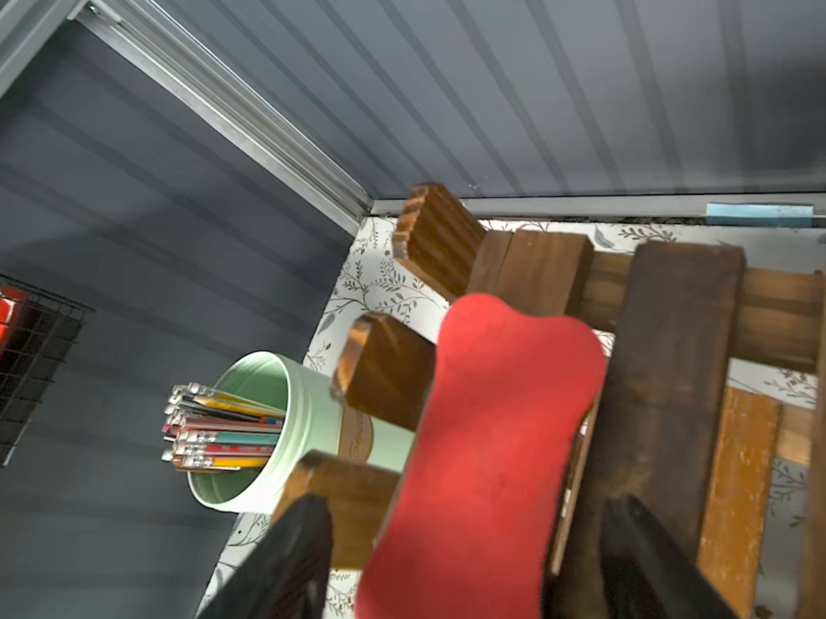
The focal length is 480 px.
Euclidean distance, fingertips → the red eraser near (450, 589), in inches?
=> around 0.5 in
